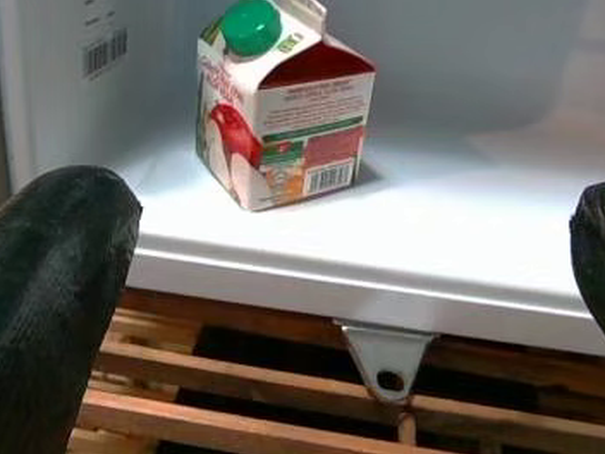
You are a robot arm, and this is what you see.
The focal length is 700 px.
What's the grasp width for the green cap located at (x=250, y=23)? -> ~1.1 in
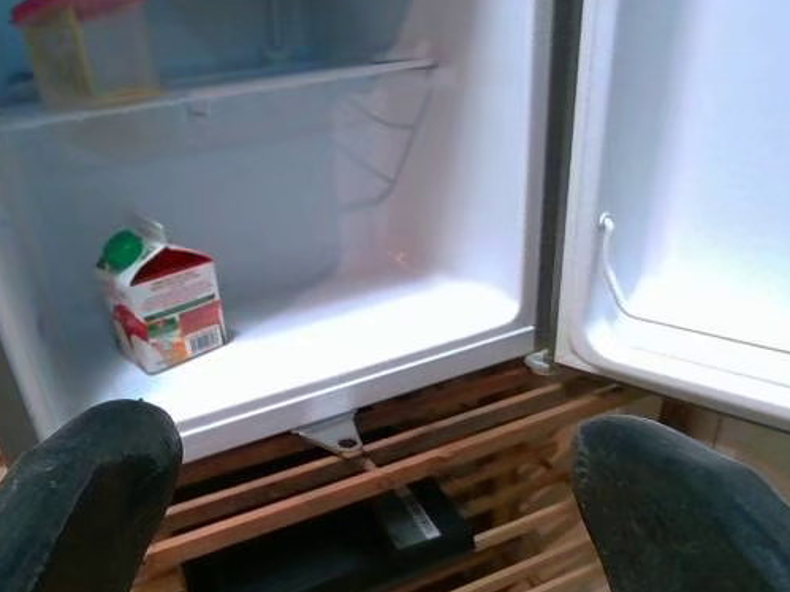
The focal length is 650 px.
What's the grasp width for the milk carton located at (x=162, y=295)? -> ~3.1 in
